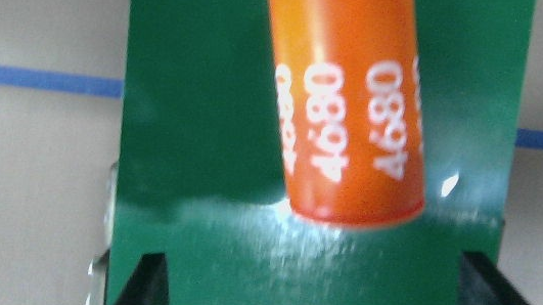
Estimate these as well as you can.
For a straight-on approach to the orange cylinder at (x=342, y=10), shift the end effector 0.006 metres right and 0.082 metres up.
The orange cylinder sits 0.139 metres from the camera.
